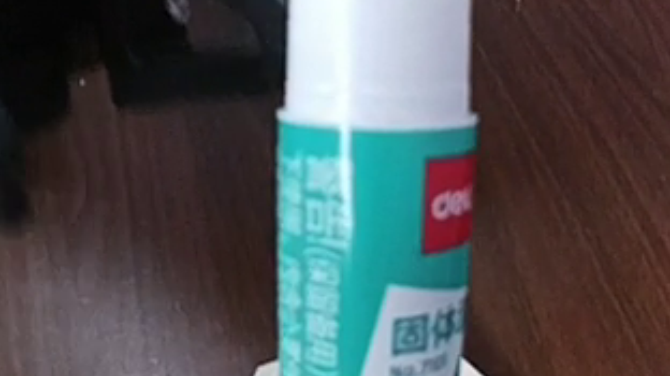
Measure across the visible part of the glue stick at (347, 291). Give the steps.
Real size ≈ 1.8 cm
Edge pixels: (279, 290), (466, 295)
Size in pixels = sqrt((466 - 279)^2 + (295 - 290)^2) = 187 px
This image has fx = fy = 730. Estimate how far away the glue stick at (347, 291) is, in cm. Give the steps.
Distance from the camera = focal length * real size / size in pixels = 730 * 1.8 / 187 = 7.0 cm
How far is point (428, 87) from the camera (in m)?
0.065
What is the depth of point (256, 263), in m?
0.411
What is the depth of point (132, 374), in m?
0.389
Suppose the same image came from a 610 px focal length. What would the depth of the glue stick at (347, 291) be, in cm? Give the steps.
Distance from the camera = focal length * real size / size in pixels = 610 * 1.8 / 187 = 5.9 cm
